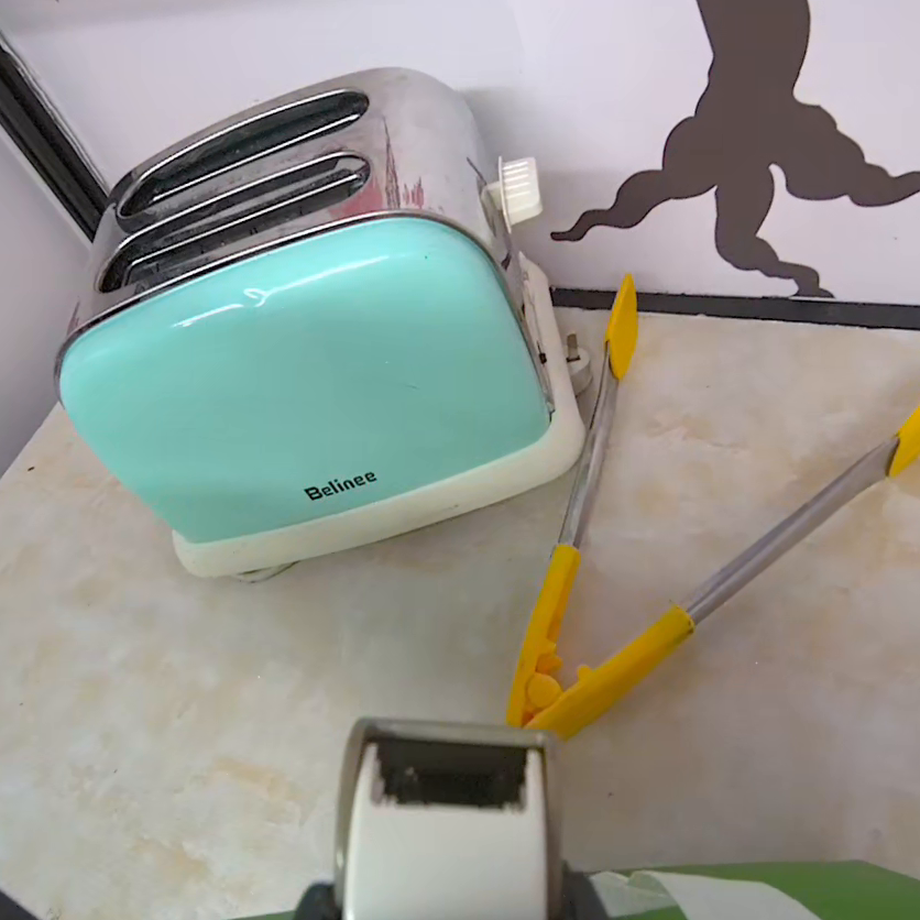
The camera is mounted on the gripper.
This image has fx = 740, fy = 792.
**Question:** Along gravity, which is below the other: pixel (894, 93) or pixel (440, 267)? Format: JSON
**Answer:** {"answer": "pixel (894, 93)"}

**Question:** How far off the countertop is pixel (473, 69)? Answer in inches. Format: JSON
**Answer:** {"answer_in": 5.9}

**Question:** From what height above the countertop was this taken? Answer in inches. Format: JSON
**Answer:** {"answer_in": 14.9}

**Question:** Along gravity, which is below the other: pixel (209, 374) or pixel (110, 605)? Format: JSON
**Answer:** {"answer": "pixel (110, 605)"}

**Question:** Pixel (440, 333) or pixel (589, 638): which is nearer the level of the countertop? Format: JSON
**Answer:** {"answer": "pixel (589, 638)"}

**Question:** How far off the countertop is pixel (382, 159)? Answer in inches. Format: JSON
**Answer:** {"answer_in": 7.8}

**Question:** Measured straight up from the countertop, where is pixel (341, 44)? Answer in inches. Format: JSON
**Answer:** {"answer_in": 6.9}

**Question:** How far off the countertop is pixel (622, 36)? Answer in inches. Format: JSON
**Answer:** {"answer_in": 6.2}

